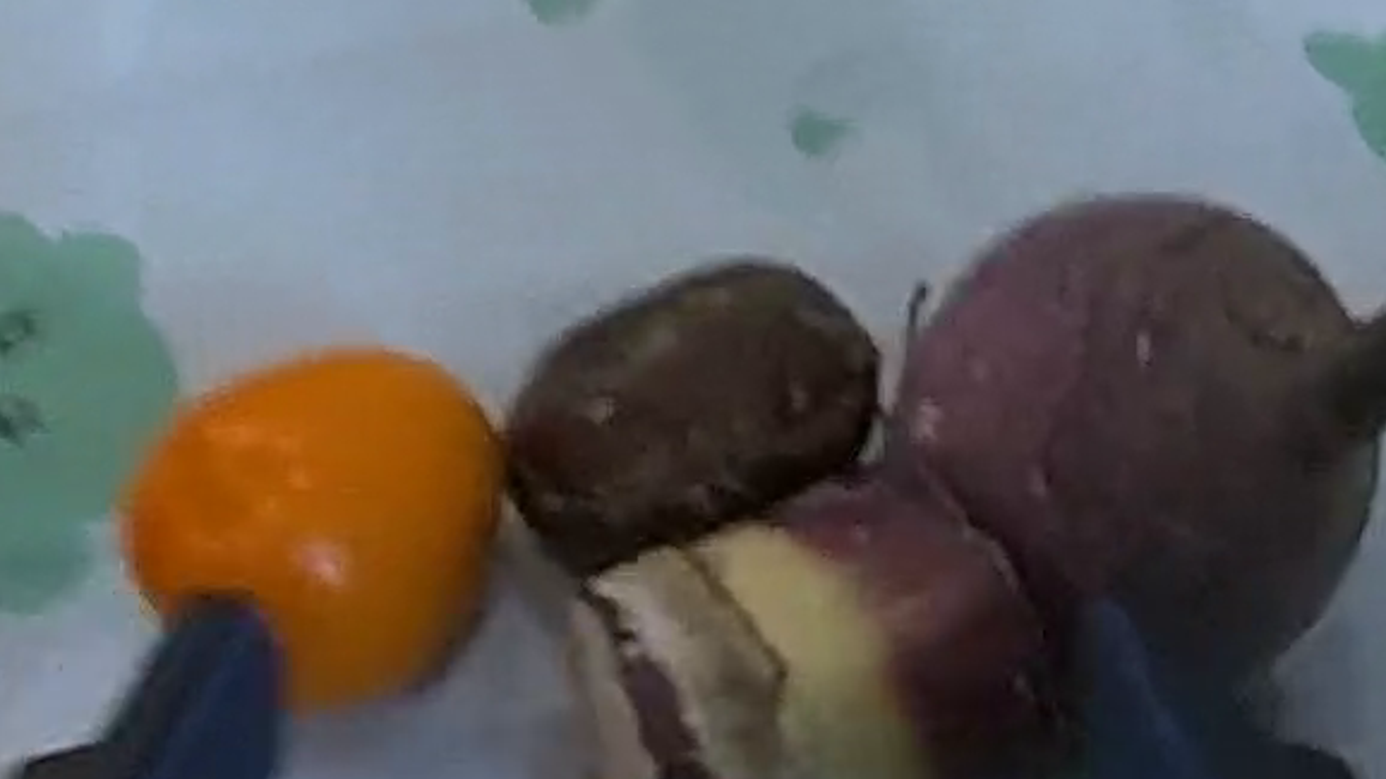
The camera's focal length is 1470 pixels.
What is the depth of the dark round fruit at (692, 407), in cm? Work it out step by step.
True size ≈ 4.0 cm
Edges: (510, 492), (865, 328)
Size in the image = √((865 − 510)² + (492 − 328)²) = 391 px
Distance = focal length × true size / size in the image = 1470 × 4.0 / 391 = 15.0 cm
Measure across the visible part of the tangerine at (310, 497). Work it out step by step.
True size ≈ 3.6 cm
Edges: (182, 407), (478, 615)
Size in the image = √((478 − 182)² + (615 − 407)²) = 362 px
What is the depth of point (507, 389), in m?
0.176
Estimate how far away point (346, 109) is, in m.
0.214
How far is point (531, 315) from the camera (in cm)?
18.5
